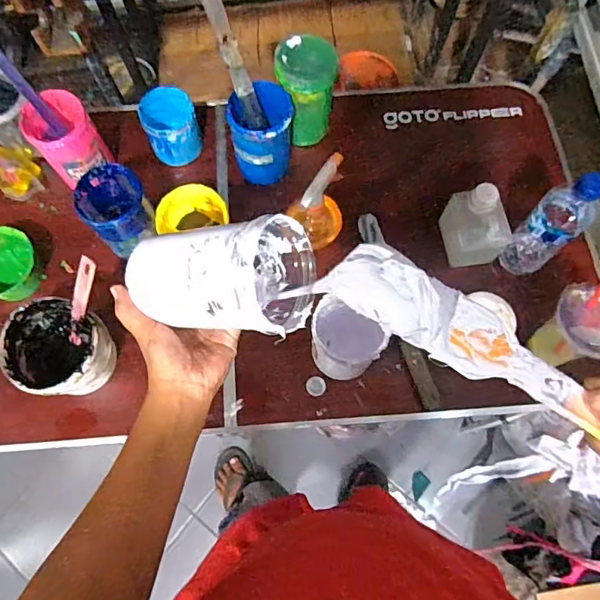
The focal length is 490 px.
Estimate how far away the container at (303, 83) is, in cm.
81.2
